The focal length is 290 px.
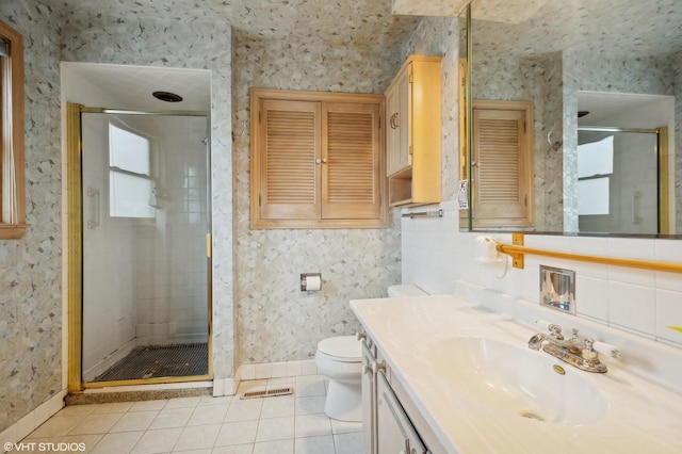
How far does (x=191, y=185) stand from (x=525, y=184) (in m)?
2.47

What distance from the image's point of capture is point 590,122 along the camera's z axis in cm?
86

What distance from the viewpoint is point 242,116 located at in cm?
222

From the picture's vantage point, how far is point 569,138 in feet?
3.10

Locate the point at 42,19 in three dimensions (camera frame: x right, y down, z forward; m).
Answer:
(-1.82, -1.26, 1.78)

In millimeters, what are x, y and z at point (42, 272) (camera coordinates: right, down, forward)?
(-1823, 276, 1778)

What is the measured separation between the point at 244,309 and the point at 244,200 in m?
0.84

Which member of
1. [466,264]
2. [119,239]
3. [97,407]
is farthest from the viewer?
[119,239]

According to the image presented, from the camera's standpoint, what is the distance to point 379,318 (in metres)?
1.09

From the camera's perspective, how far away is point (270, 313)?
2.29 metres

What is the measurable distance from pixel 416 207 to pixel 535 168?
1014mm

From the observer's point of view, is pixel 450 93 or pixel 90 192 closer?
pixel 450 93

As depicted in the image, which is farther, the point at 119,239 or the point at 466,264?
the point at 119,239

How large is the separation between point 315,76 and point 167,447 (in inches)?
102

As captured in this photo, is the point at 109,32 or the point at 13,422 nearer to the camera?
the point at 13,422

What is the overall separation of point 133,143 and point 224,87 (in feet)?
3.48

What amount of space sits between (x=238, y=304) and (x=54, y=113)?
68.4 inches

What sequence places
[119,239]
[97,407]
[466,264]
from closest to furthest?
[466,264] → [97,407] → [119,239]

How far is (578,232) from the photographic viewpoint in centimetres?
91

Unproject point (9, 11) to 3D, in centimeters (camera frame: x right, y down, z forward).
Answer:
(-177, -115, 155)

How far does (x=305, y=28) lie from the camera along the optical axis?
2088 mm

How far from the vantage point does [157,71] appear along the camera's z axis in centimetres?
206

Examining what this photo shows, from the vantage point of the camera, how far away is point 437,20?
173cm
